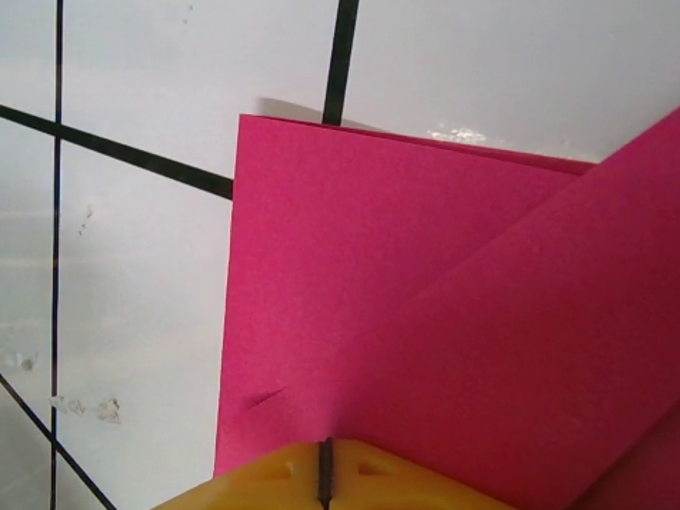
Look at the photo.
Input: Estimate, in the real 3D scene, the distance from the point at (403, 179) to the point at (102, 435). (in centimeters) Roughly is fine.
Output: Roughly 12cm in a straight line.
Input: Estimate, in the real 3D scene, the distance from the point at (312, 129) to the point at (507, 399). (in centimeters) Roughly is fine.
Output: Roughly 5cm in a straight line.
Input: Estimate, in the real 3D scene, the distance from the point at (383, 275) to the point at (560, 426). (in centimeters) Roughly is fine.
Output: Roughly 3cm in a straight line.
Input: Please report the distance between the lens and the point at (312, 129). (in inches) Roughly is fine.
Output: Close to 3in.
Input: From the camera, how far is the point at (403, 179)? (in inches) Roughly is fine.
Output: Close to 3in.
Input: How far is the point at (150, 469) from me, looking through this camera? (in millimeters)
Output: About 138mm.
